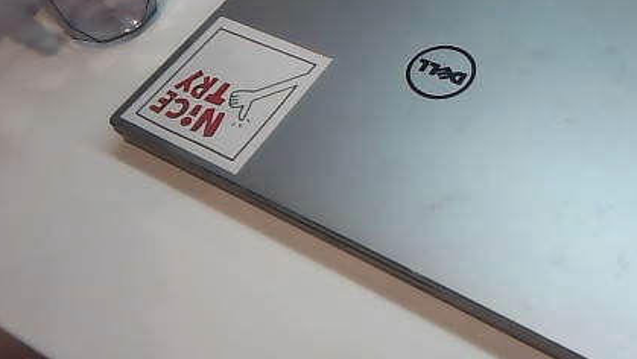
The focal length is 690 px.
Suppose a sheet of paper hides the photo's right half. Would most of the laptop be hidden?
yes
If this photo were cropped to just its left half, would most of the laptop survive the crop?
no
